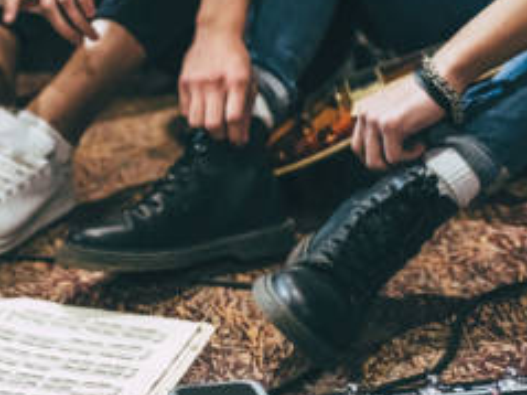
Q1. What's the distance to the spot at 446,184 from the camera position?
1: 0.5 meters
2: 0.3 meters
3: 1.1 meters
A1. 3

Q2. Quick one: how much further out is the spot at 316,186 than the music book page at 34,385? No need to be exact.
A2. 0.4 meters

Q3. What is the distance between the camera and the black dress shoe at 192,215?
1: 1.2 meters
2: 2.1 meters
A3. 1

